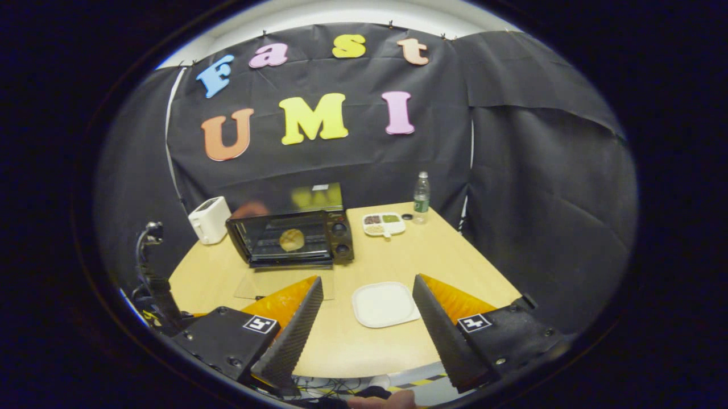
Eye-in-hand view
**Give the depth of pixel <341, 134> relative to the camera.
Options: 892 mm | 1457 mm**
892 mm

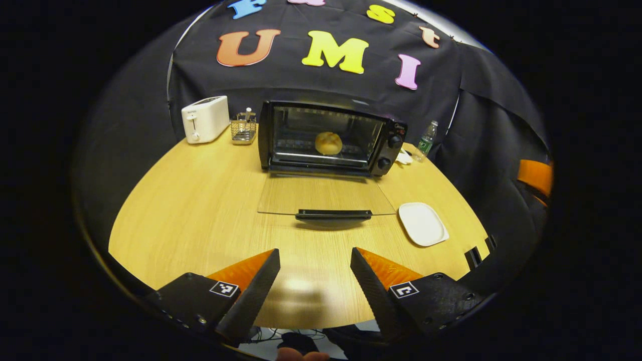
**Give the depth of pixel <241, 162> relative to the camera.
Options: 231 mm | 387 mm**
387 mm

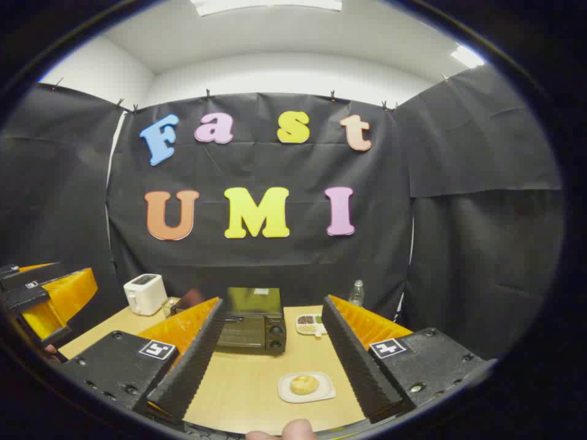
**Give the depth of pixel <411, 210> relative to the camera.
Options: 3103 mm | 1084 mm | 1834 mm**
1084 mm

